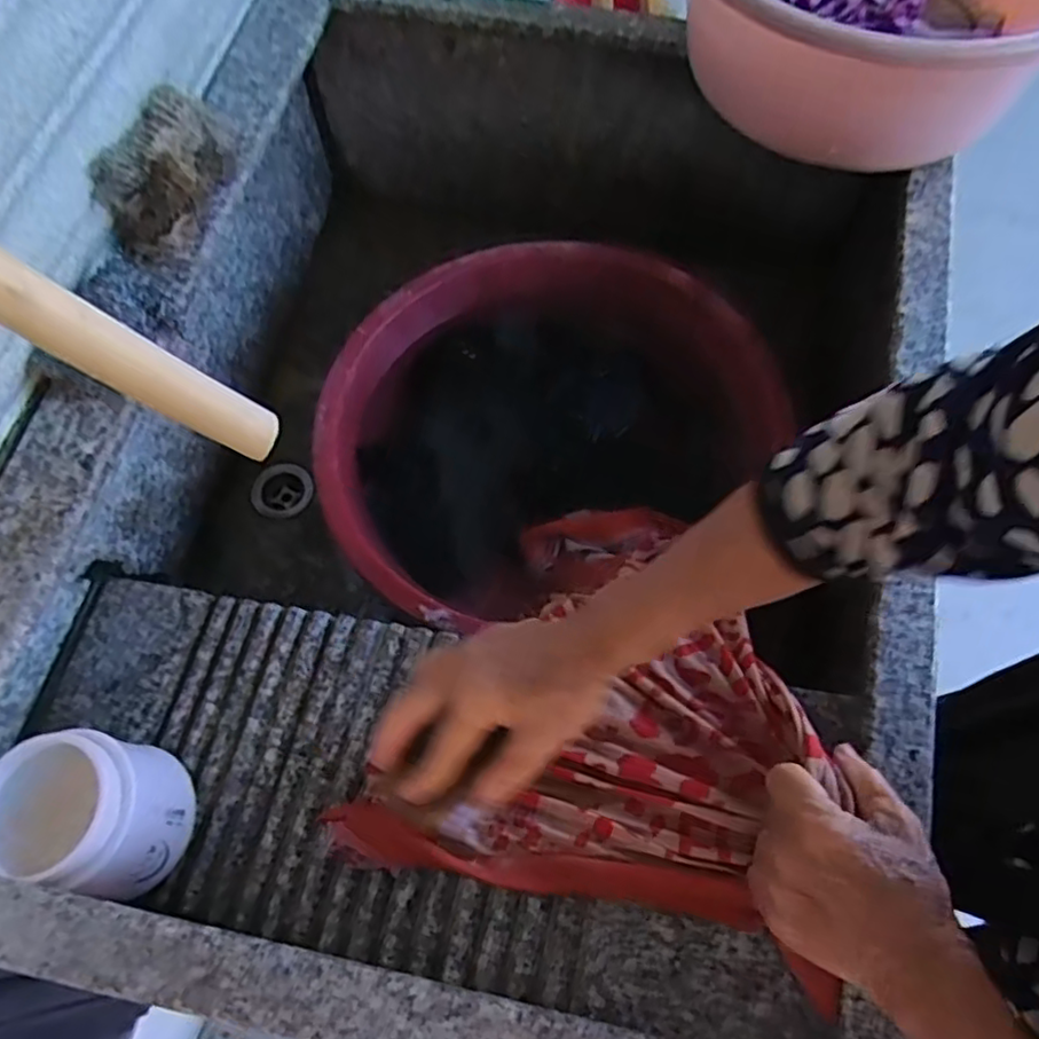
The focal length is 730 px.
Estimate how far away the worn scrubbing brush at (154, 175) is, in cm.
52.2
